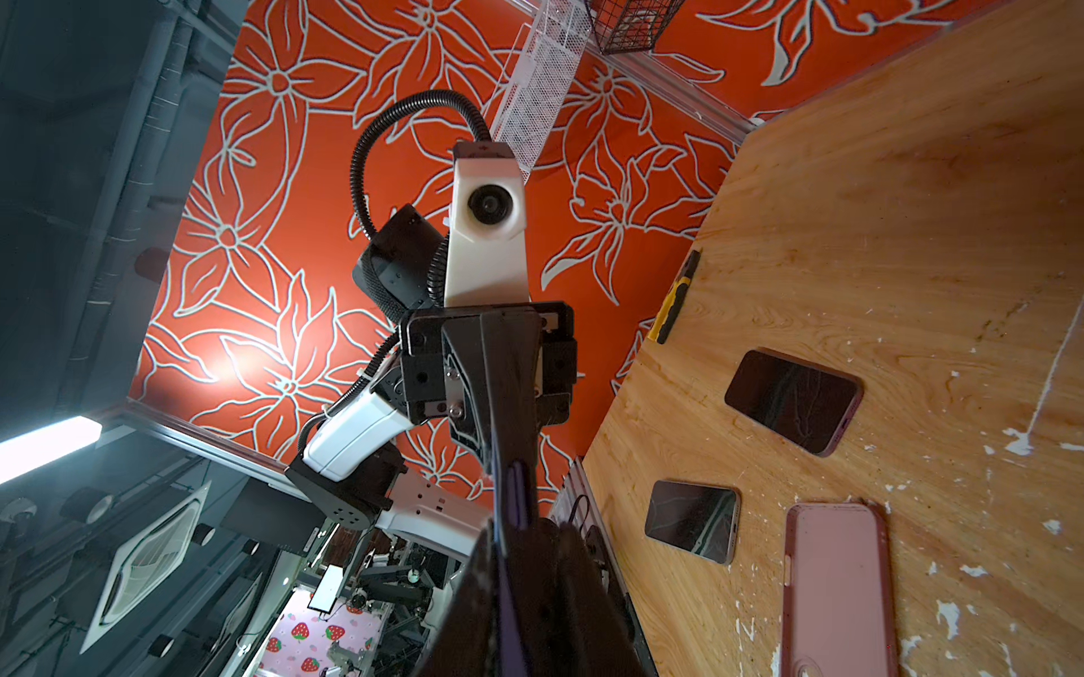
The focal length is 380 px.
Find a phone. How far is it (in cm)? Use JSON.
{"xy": [799, 398], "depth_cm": 37.4}
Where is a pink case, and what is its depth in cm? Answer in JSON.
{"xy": [837, 584], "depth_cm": 28.6}
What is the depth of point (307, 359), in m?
0.795
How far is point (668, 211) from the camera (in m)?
0.801
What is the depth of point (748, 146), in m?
0.711
